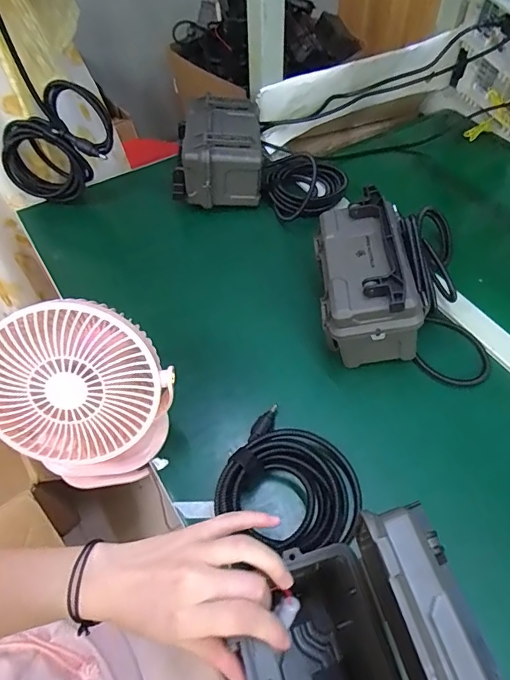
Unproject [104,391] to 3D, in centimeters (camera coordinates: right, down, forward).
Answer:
(-12.7, 4.2, 41.2)

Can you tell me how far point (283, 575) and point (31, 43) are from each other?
2.336 feet

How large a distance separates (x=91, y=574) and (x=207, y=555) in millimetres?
91

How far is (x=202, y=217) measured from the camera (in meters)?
0.704

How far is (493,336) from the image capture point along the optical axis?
1.799ft

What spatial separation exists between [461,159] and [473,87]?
0.529 ft

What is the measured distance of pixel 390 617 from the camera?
319 mm

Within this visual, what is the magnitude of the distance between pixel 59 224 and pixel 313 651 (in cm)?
65.9

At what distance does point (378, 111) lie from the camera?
0.882m

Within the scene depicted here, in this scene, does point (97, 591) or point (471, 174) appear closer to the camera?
point (97, 591)

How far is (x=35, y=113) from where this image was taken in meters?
0.646

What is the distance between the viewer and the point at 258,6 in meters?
0.592

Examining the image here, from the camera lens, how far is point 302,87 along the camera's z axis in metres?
0.721

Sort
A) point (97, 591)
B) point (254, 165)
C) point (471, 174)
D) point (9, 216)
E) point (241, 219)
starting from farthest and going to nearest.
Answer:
point (471, 174)
point (9, 216)
point (241, 219)
point (254, 165)
point (97, 591)

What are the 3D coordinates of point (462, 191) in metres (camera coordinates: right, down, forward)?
(0.434, -0.311, 0.873)

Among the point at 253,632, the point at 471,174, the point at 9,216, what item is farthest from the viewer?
the point at 471,174

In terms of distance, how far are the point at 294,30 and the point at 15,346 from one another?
5.388 feet

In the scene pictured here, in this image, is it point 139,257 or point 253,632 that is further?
point 139,257

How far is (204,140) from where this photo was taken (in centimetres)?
62.2

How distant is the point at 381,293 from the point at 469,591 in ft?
0.966

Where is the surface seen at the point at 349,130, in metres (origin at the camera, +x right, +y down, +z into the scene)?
(0.204, -0.445, 0.905)

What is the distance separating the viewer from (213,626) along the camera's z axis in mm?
312

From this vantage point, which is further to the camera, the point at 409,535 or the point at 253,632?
the point at 253,632
